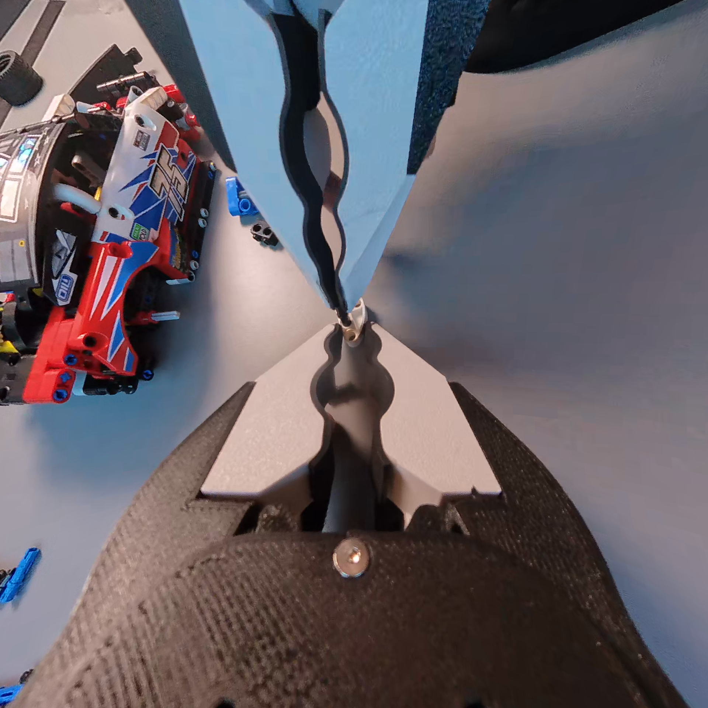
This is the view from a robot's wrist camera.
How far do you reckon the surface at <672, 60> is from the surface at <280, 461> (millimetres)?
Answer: 282
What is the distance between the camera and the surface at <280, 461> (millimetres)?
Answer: 70
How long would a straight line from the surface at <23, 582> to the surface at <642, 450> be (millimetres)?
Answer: 301
